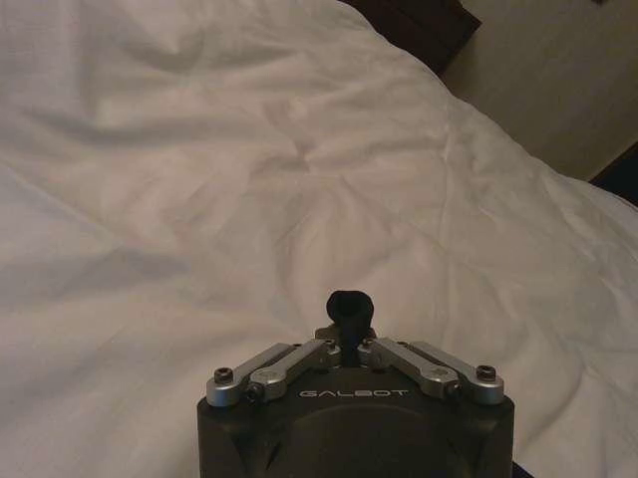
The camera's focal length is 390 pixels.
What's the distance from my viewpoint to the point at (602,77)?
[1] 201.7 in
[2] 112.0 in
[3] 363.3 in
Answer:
2
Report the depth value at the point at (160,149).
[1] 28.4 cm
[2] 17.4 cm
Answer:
1
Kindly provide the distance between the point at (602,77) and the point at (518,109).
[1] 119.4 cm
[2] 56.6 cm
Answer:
2
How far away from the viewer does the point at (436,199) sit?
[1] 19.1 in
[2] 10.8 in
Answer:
1
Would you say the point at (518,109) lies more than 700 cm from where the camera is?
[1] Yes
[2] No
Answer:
2
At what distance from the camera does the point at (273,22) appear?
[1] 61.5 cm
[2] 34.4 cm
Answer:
1
